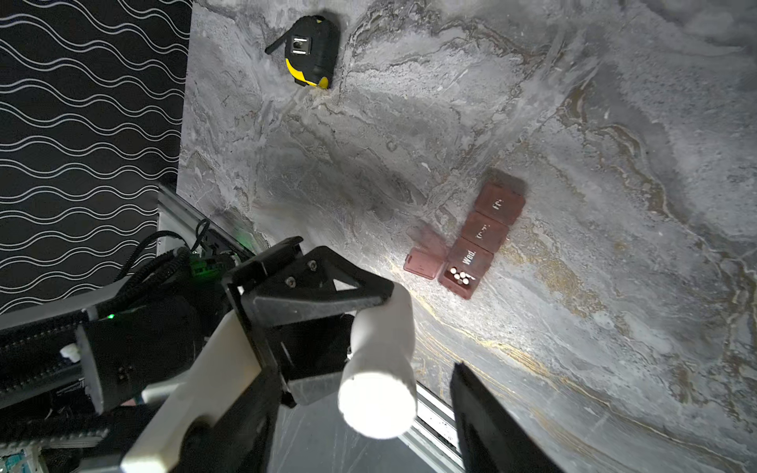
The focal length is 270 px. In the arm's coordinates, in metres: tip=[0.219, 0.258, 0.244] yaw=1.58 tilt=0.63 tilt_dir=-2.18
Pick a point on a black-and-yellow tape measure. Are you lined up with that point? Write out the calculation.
Black-and-yellow tape measure: at (311, 38)
Spot straight below the gripper: (378, 362)
Error right in the picture ≈ -0.188 m
Error up in the picture ≈ 0.243 m
Picture right, in the arm's axes = (cos(yaw), sin(yaw)) = (cos(1.58), sin(1.58)) = (-0.009, 1.000)
Picture up, in the arm's axes = (-sin(yaw), cos(yaw)) = (-1.000, -0.009)
Move = error right × picture right + error up × picture up = -0.188 × (-0.009, 1.000) + 0.243 × (-1.000, -0.009) = (-0.241, -0.190) m
Goal = tip + move = (0.219, 0.258) + (-0.241, -0.190) = (-0.022, 0.068) m
Length of the move = √((-0.241)² + (-0.190)²) = 0.307 m
Lined up (within 0.02 m)? 0.307 ≥ 0.02, so no
